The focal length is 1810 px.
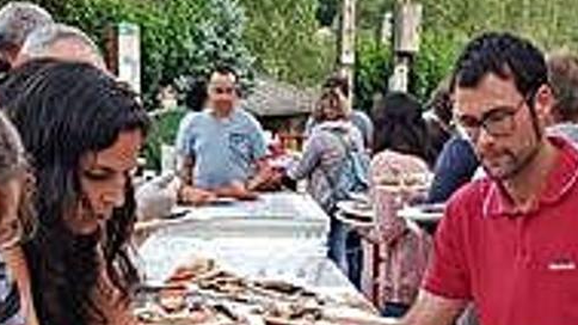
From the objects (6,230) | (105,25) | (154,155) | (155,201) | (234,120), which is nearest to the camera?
(6,230)

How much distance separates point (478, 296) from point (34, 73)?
0.86 m

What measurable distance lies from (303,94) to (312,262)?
30.9 m

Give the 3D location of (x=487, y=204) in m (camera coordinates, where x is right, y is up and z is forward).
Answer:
(0.33, -0.07, 2.97)

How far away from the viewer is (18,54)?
14.9ft

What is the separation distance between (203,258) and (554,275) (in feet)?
10.4

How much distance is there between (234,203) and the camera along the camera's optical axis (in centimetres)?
833

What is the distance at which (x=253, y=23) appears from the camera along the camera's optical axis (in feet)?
169

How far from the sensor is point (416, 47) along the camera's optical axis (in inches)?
798

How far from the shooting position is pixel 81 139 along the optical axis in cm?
254

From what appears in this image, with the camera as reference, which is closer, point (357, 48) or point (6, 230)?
point (6, 230)

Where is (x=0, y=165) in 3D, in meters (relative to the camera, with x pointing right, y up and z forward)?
(-0.31, 0.00, 1.94)

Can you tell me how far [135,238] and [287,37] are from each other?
1921 inches

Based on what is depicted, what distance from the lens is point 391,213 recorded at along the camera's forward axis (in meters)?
6.42

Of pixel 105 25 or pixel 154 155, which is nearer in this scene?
pixel 154 155

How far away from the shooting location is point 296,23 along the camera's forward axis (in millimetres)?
53829

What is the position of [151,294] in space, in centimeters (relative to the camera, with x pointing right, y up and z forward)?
(-37, -35, 487)

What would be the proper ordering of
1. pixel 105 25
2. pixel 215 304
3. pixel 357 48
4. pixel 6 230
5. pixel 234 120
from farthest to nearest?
pixel 357 48 > pixel 105 25 > pixel 234 120 > pixel 215 304 > pixel 6 230

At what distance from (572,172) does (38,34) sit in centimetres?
180

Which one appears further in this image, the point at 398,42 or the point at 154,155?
the point at 398,42

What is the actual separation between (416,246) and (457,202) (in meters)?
3.21

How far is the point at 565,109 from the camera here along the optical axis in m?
5.63

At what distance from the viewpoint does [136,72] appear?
937 cm
